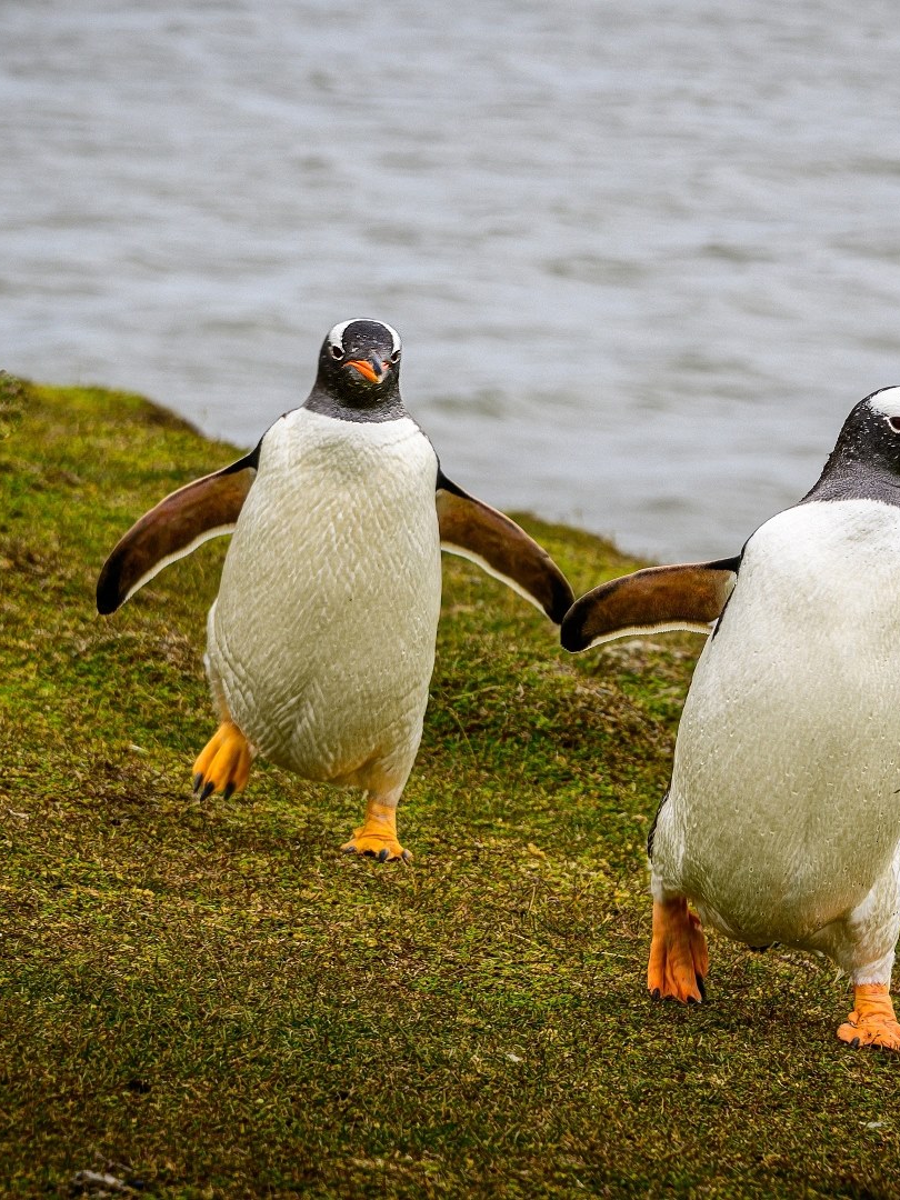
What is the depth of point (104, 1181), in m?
7.17
